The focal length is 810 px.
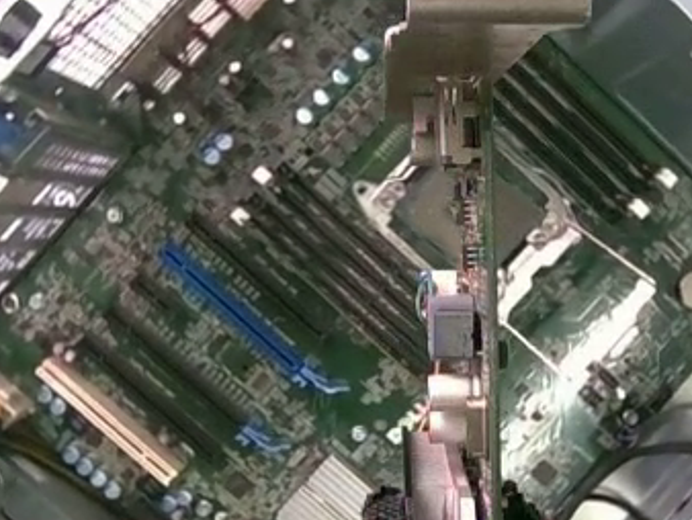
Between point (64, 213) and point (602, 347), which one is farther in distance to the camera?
point (64, 213)

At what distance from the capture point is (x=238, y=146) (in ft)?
1.34

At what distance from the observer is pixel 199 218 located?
40.8 cm

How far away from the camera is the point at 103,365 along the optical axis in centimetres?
41.4

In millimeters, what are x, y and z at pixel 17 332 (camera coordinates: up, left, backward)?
(-37, 165, -418)

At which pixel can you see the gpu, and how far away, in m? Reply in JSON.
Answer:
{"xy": [455, 387], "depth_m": 0.149}

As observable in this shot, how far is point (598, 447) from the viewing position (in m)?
0.41

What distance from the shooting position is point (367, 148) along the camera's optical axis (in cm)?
40.6

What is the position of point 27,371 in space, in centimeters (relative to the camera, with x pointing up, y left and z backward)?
(-5.7, 16.0, -41.8)

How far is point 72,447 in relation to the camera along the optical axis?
0.41m

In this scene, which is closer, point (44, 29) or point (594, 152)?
point (44, 29)

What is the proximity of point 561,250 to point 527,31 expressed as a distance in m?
0.30

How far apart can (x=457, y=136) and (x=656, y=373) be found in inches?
12.32

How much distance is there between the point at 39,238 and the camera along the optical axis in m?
0.40

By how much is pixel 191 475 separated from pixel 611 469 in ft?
0.70

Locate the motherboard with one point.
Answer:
(619, 283)

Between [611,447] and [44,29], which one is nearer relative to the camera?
[44,29]

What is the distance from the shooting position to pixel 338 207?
40.8 centimetres

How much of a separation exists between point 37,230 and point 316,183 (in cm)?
13.2
